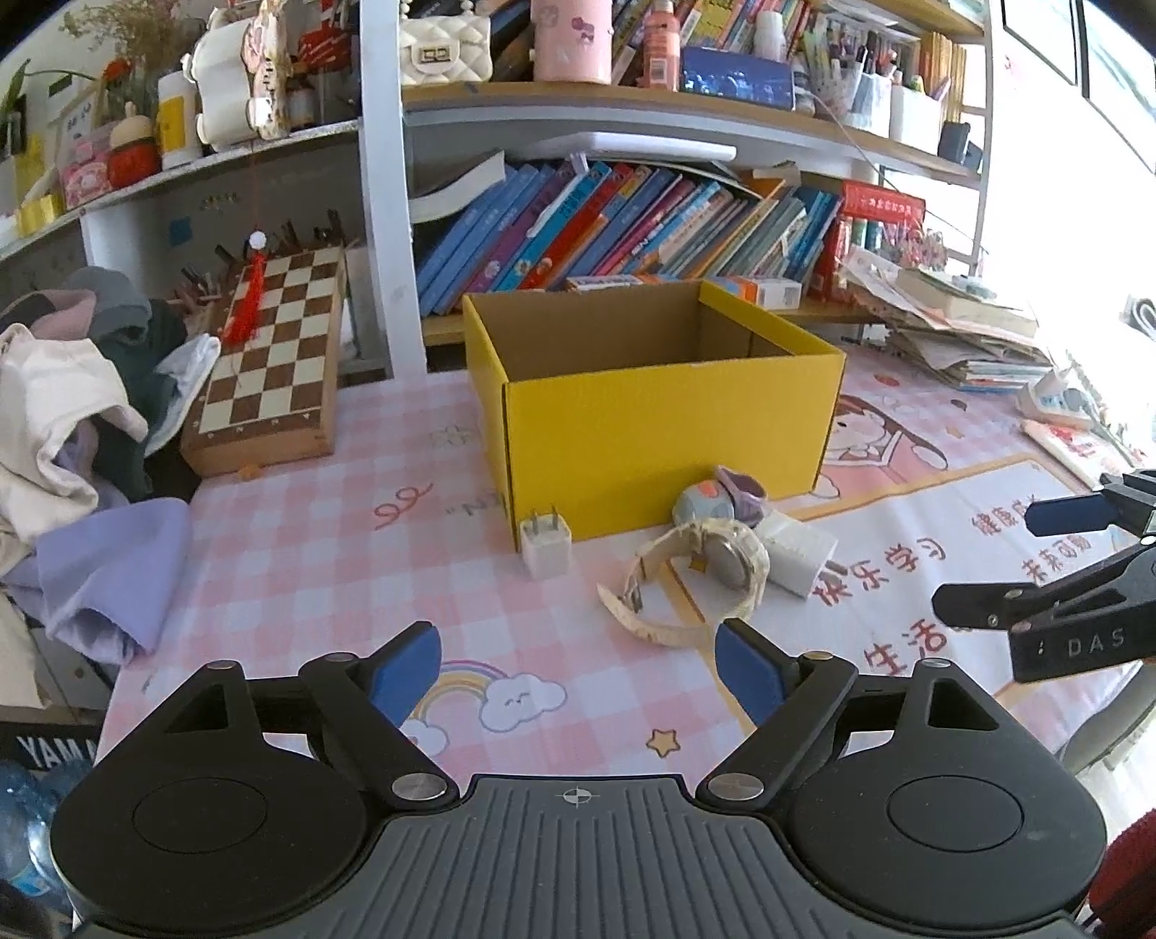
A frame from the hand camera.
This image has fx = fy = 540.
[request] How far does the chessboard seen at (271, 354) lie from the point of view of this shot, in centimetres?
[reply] Approx. 44.7 cm
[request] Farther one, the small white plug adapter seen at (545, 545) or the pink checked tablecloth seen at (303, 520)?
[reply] The pink checked tablecloth
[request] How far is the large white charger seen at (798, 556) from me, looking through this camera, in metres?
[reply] Approx. 0.307 m
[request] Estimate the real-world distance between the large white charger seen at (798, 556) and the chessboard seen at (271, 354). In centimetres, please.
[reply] Approx. 48.5 cm
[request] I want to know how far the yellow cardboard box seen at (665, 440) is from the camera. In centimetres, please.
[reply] Approx. 33.0 cm
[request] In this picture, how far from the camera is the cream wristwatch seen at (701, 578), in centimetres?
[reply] Approx. 33.2 cm
